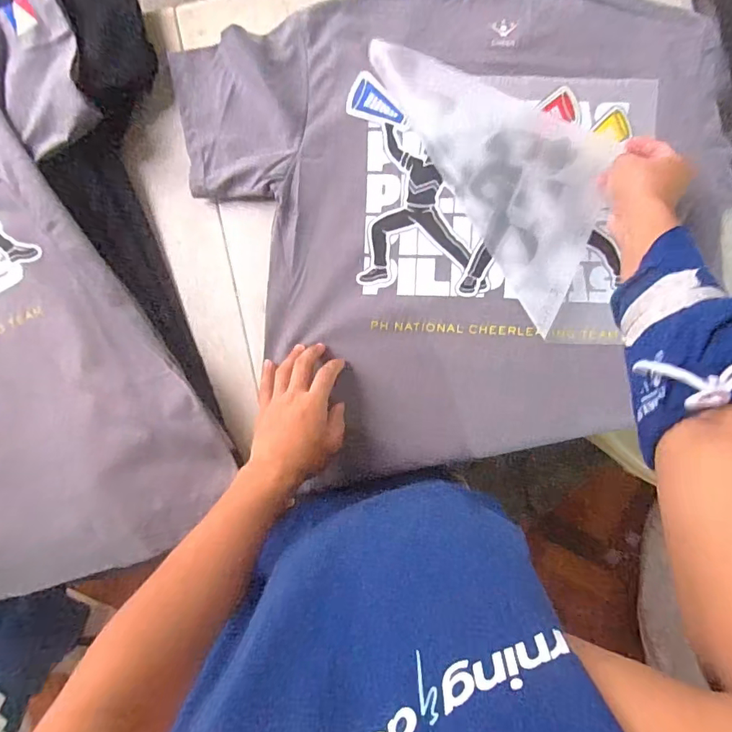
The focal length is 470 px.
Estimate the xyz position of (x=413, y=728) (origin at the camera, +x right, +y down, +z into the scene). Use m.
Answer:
(0.021, 0.153, 0.194)

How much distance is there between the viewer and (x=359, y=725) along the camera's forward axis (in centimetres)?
21.0

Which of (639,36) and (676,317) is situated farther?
(639,36)

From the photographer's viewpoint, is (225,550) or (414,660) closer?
(414,660)

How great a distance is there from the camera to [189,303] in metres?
0.59

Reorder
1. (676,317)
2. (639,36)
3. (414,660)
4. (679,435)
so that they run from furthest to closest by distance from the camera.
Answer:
(639,36) → (676,317) → (679,435) → (414,660)

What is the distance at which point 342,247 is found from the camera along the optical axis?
0.57 m

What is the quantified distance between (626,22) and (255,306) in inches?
22.25

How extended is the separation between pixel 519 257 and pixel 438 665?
45.0 cm

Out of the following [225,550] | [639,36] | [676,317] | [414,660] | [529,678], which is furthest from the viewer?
[639,36]

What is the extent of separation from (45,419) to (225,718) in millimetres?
468

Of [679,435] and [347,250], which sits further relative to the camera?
[347,250]

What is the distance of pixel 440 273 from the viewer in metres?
0.55

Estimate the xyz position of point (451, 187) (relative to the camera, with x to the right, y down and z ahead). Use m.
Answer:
(0.104, -0.210, 0.545)

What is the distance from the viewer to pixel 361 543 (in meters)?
0.36

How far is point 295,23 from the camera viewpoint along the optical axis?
1.864 ft

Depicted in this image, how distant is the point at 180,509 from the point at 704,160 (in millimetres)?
734

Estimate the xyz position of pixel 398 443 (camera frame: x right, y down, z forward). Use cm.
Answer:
(4.2, 9.5, 56.5)

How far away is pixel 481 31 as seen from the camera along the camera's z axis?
1.788 feet

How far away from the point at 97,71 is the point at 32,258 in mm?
220

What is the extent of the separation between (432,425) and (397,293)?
6.49 inches

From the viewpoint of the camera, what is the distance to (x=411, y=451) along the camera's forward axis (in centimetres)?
56.3

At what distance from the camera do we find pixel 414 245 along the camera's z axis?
0.56 metres
